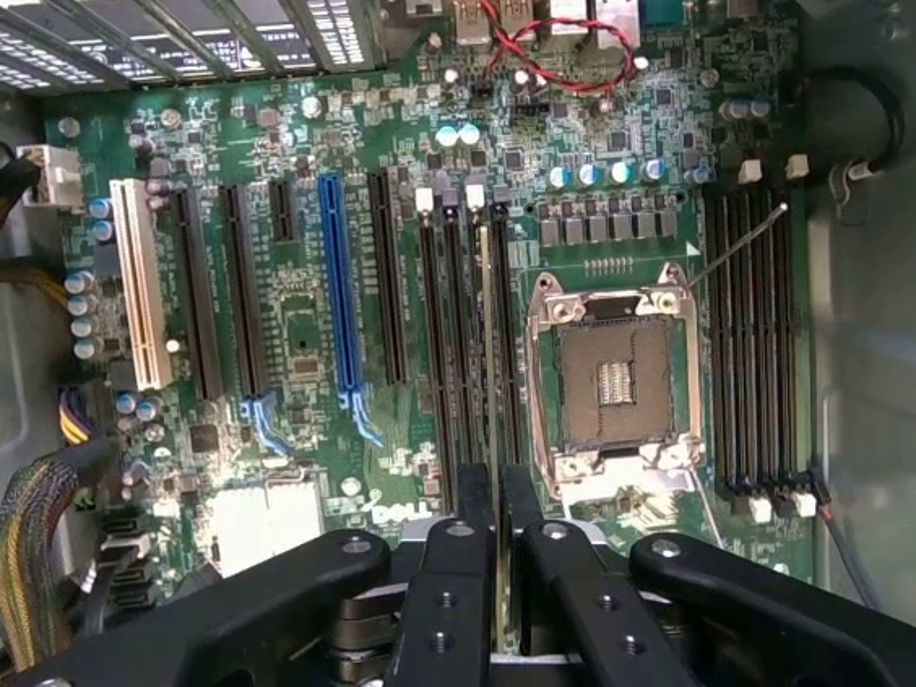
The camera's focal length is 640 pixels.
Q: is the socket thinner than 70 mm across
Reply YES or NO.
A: YES
